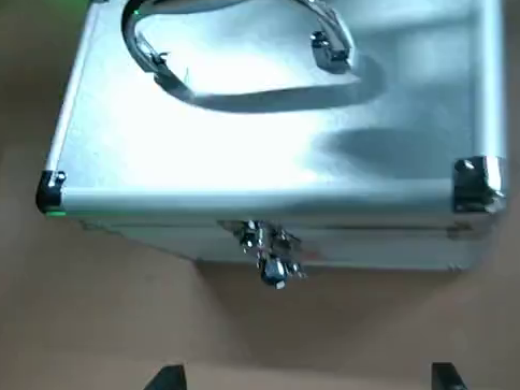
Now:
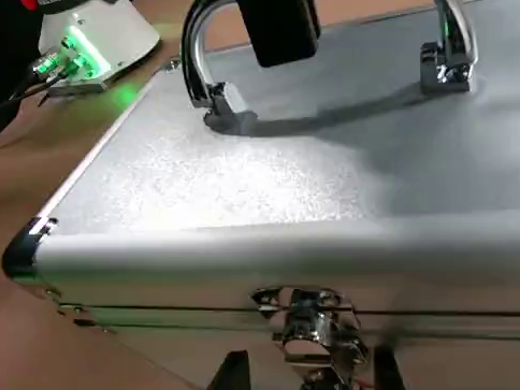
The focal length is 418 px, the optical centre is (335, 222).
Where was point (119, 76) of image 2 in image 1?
out of view
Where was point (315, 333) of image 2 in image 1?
[259, 240]
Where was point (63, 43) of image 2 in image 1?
out of view
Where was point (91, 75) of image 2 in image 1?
out of view
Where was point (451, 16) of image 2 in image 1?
[334, 16]
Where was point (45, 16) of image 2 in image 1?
out of view
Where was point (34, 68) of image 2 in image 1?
out of view
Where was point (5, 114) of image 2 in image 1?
out of view
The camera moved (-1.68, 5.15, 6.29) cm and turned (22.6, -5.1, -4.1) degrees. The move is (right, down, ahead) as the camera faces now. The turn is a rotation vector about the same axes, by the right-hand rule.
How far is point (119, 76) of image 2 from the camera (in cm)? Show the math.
Same point in image 1: out of view, so can't triangulate
Depth by eye ≈ 71.1 cm
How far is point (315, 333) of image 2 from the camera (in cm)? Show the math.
Same point in image 1: (259, 240)
Lens distortion: small
Corrected for the turn = (259, 240) rotated by (-22.6, 5.1, 4.1) degrees = (284, 411)
Shift in y = 411 - 333 = 78 px
Pixels from centre = 411 - 222 = 189 px
Depth = (focal length × move down - pixels from centre × move ahead) / shift = (418 × 5.15 - 189 × 6.29) / 78 = (2152.7 - 1188.81) / 78 = 963.89 / 78 = 12.4 cm
